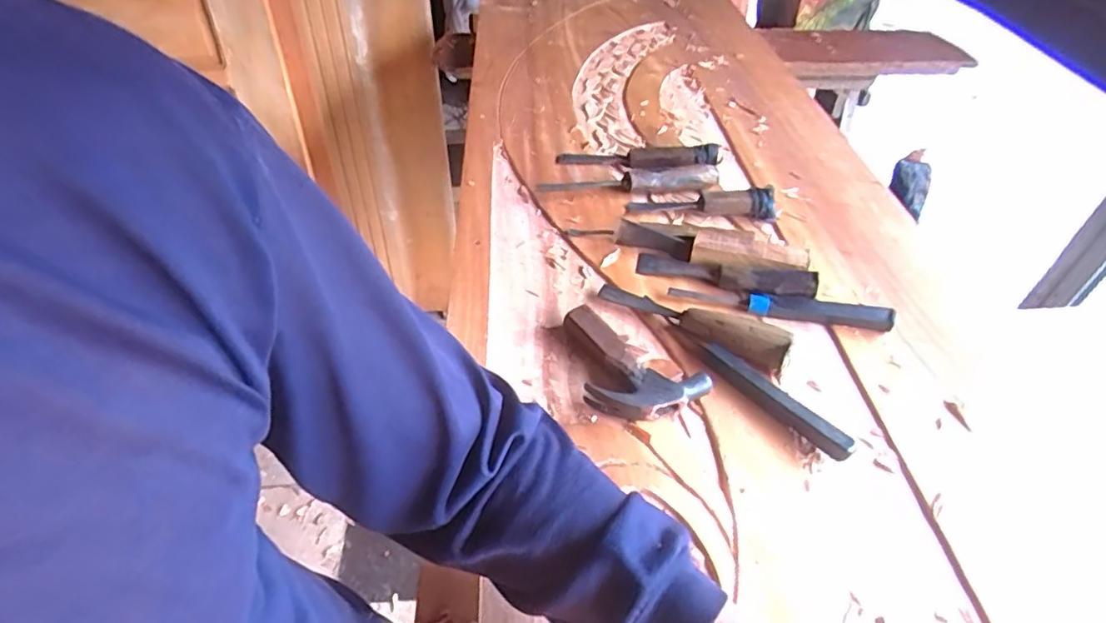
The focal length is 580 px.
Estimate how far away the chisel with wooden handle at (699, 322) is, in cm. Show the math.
Opposite edges: (606, 283), (787, 364)
Actual size: about 20.3 cm
Apparent size = sqrt((787 - 606)^2 + (364 - 283)^2) = 198 px
Depth = focal length * actual size / apparent size = 580 * 20.3 / 198 = 59.5 cm
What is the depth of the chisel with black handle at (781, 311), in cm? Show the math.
Opposite edges: (666, 292), (895, 320)
Actual size: about 24.7 cm
Apparent size = sqrt((895 - 666)^2 + (320 - 292)^2) = 231 px
Depth = focal length * actual size / apparent size = 580 * 24.7 / 231 = 62.0 cm
